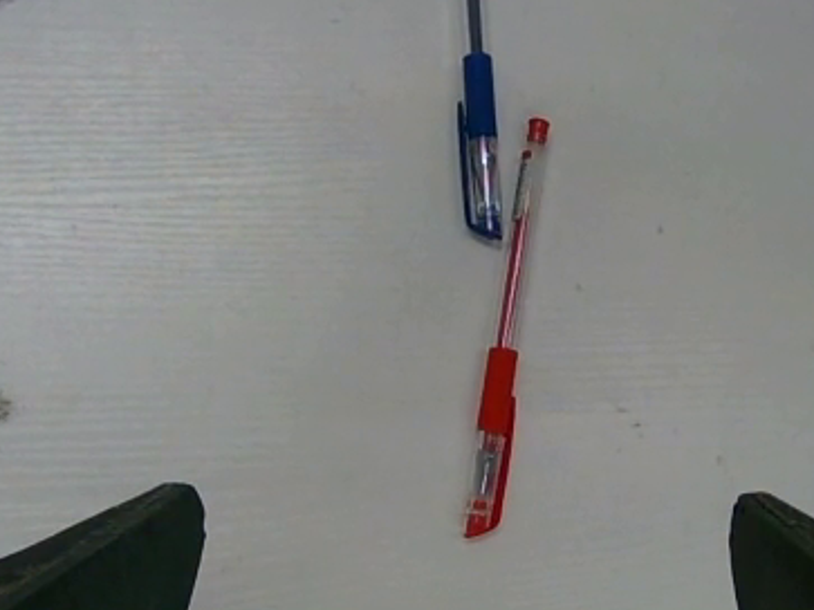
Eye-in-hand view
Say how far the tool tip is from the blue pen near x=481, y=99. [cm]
19.6 centimeters
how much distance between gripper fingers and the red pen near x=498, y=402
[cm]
15.3 centimeters
